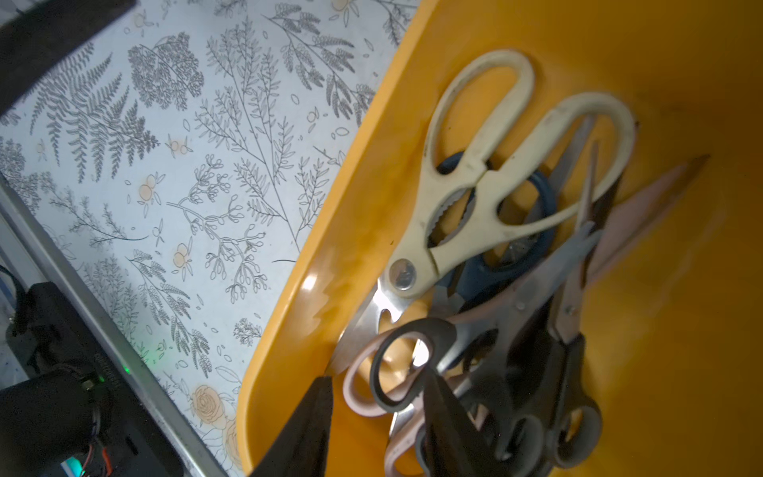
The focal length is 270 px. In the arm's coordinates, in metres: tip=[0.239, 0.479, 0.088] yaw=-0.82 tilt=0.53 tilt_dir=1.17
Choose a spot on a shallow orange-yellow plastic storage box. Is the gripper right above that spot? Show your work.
Shallow orange-yellow plastic storage box: pixel (671, 313)
Spot straight below the gripper: (396, 350)
Error right in the picture ≈ 0.125 m
Error up in the picture ≈ 0.020 m
Picture right, in the arm's axes = (cos(yaw), sin(yaw)) = (cos(-0.82), sin(-0.82)) = (0.682, -0.731)
Picture up, in the arm's axes = (-sin(yaw), cos(yaw)) = (0.731, 0.682)
Move = error right · picture right + error up · picture up = 0.125 · (0.682, -0.731) + 0.020 · (0.731, 0.682) = (0.100, -0.078) m
Goal = tip + move = (0.239, 0.479) + (0.100, -0.078) = (0.339, 0.401) m
Distance to move = √(0.100² + (-0.078)²) = 0.127 m
Lined up (within 0.02 m)? 0.127 ≥ 0.02, so no
